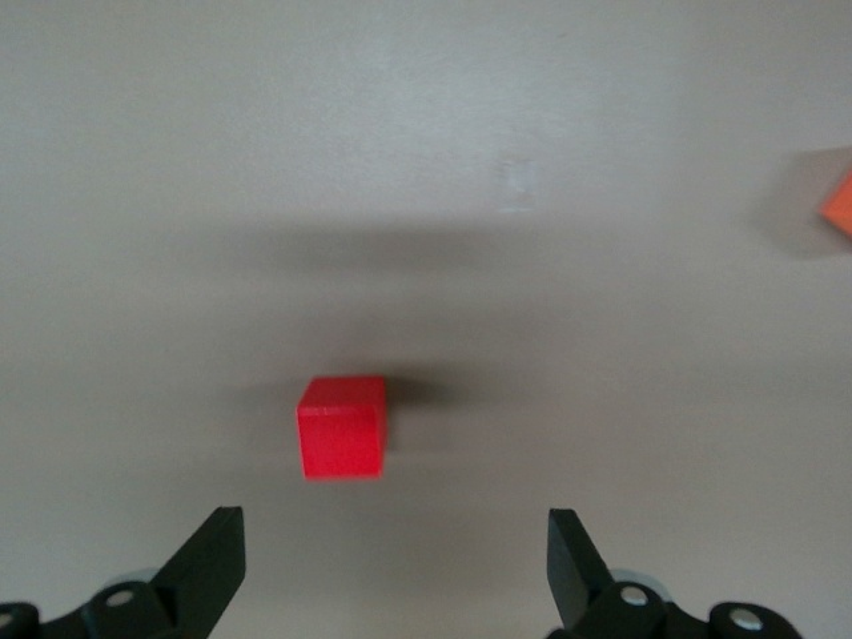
- How much space is there between your fingertips and the red block near [341, 416]?
[a] 14.9 centimeters
[b] 7.0 centimeters
- a
